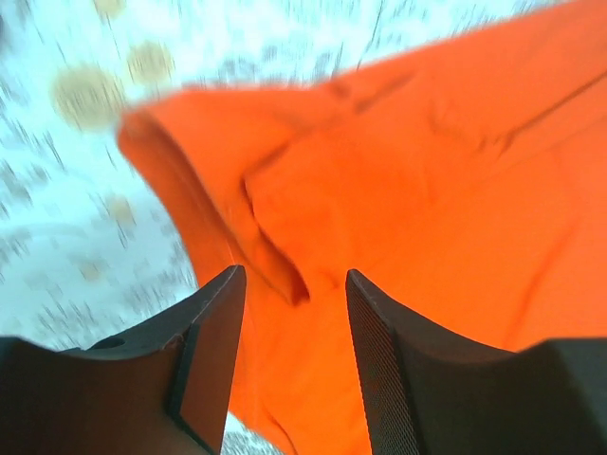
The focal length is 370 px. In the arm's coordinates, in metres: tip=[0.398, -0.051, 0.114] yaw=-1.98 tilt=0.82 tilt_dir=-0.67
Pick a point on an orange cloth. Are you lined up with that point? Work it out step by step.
Orange cloth: at (441, 170)
Going straight down, the gripper lands at: (259, 248)
Gap right in the image ≈ 0.133 m
Gap up in the image ≈ 0.050 m
Image right, in the arm's axes = (cos(yaw), sin(yaw)) = (cos(-1.98), sin(-1.98)) = (-0.398, -0.917)
Image up, in the arm's axes = (-sin(yaw), cos(yaw)) = (0.917, -0.398)
Move = gap right × image right + gap up × image up = 0.133 × (-0.398, -0.917) + 0.050 × (0.917, -0.398) = (-0.007, -0.142) m
New position = tip + move = (0.398, -0.051) + (-0.007, -0.142) = (0.391, -0.193) m
Length of the move = √((-0.007)² + (-0.142)²) = 0.142 m
Lined up (within 0.02 m)? 0.142 ≥ 0.02, so no
